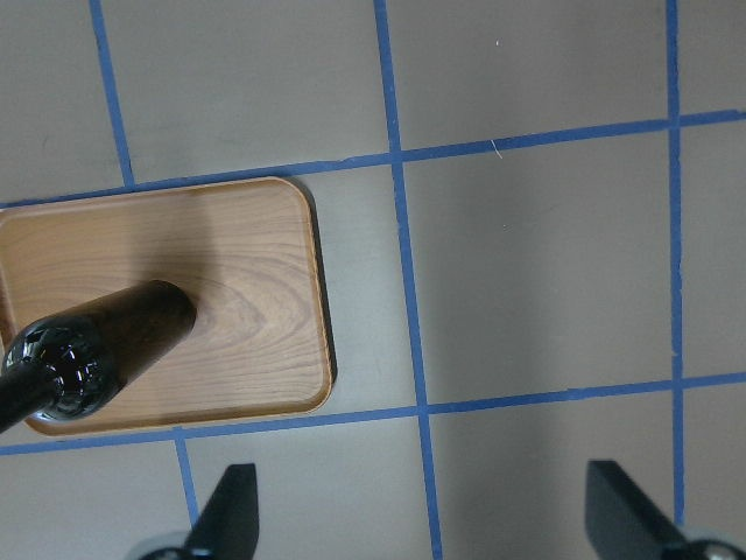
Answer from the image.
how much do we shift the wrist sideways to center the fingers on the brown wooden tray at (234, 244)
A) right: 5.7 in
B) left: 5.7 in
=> B
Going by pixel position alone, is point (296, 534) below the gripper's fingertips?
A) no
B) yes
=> B
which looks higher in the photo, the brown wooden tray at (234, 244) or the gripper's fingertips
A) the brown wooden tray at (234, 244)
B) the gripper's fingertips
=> A
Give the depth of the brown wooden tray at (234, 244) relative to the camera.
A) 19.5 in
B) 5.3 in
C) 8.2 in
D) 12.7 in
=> A
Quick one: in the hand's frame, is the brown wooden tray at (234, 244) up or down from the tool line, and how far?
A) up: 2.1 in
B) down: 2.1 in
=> A
